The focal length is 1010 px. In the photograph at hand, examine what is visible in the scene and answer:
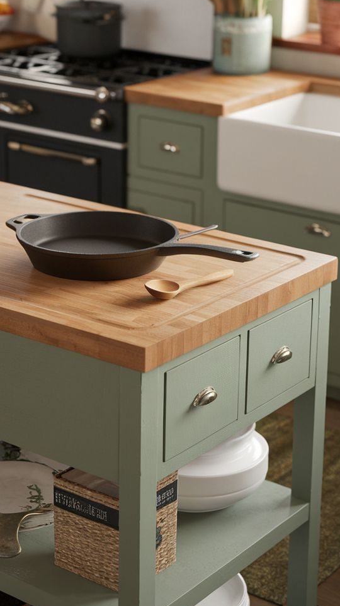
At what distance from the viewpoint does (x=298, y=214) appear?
11.0 ft

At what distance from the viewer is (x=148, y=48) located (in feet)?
14.4

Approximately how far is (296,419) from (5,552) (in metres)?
0.63

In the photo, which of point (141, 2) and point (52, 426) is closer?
point (52, 426)

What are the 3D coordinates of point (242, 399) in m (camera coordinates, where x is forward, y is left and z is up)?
(1.80, -0.13, -0.17)

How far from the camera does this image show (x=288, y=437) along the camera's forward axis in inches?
127

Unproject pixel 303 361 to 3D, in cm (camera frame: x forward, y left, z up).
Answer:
(196, -26, -11)

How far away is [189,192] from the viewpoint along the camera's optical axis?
3591 millimetres

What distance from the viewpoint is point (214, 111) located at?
3401mm

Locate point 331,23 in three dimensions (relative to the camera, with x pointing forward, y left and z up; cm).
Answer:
(385, -62, 107)

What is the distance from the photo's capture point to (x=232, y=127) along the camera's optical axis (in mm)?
3385

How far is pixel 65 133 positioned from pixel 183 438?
235 centimetres

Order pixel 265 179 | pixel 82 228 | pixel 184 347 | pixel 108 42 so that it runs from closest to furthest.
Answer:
pixel 184 347 → pixel 82 228 → pixel 265 179 → pixel 108 42

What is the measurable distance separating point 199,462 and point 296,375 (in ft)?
0.85

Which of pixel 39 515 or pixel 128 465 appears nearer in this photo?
pixel 128 465

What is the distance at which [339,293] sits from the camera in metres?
3.34

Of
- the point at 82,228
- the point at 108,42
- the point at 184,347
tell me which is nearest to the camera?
the point at 184,347

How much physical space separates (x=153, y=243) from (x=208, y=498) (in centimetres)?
51

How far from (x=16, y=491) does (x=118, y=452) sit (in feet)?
1.67

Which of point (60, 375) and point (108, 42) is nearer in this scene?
point (60, 375)

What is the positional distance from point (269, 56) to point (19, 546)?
2604 millimetres

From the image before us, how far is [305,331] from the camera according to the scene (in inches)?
76.5

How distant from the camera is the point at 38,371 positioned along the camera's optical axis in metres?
1.68
